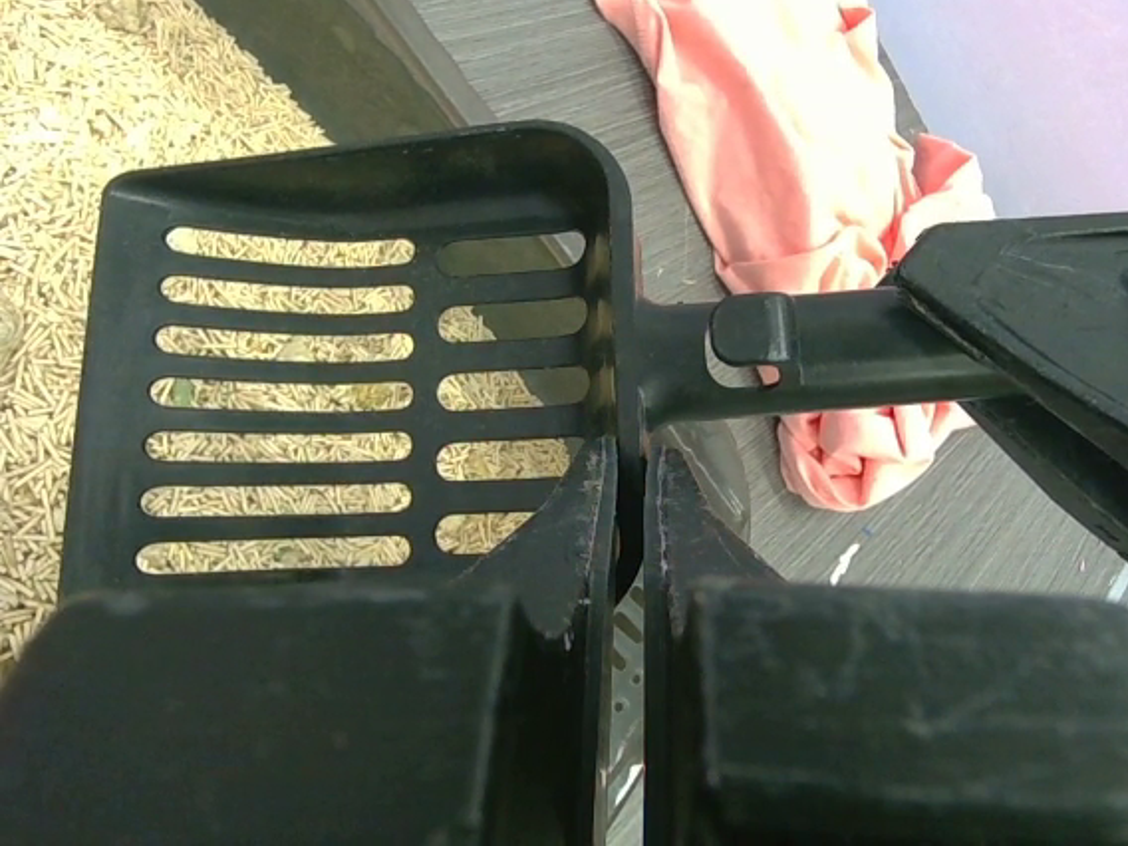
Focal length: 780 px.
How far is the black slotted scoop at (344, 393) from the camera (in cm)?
16.5
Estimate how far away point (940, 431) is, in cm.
40.9
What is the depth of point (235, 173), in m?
0.17
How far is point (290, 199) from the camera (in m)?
0.17
